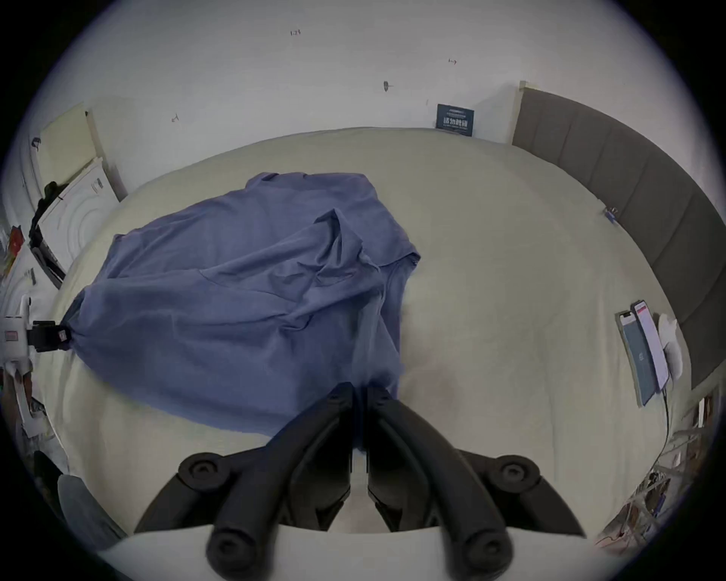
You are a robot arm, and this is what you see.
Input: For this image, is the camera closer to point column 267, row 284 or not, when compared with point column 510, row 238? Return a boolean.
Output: True
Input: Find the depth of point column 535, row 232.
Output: Roughly 9.6 inches
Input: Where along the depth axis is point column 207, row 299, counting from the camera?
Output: Roughly 6.8 inches
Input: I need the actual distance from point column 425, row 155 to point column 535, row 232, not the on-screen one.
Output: Roughly 12.5 inches
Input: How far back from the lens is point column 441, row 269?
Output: Roughly 8.1 inches
